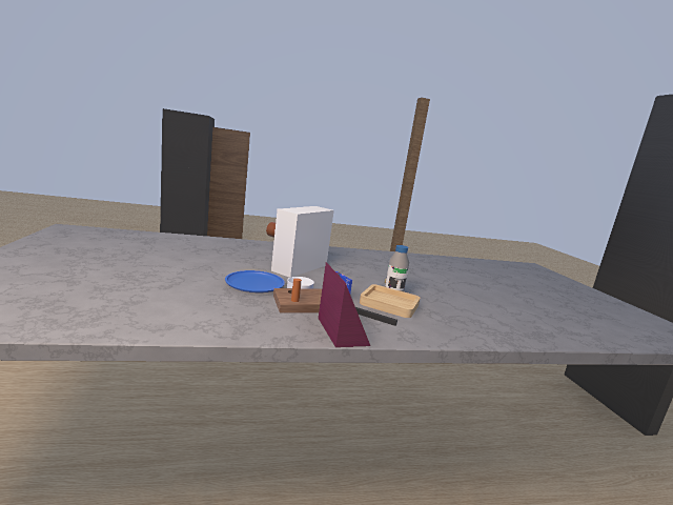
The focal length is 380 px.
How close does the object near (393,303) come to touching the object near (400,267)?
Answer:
Roughly 1.0 centimetres
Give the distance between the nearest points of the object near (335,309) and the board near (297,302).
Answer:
Roughly 2.6 centimetres
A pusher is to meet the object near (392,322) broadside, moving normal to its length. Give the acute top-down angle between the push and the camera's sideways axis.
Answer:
Roughly 67°
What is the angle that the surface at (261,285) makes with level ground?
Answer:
Roughly 4°
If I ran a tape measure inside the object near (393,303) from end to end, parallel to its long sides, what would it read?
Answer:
Roughly 10.6 centimetres
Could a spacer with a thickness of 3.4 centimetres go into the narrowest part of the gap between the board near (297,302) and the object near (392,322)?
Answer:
No
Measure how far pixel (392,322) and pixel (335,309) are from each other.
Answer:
Roughly 16.8 centimetres
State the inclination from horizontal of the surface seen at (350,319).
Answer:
Roughly 90°
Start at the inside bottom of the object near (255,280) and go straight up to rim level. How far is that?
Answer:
Roughly 0.8 centimetres
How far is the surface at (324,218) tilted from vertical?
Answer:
Roughly 0°
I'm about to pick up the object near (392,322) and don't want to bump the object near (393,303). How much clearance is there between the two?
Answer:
Roughly 4.5 centimetres
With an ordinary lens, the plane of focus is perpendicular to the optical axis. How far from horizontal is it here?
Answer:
Roughly 75°
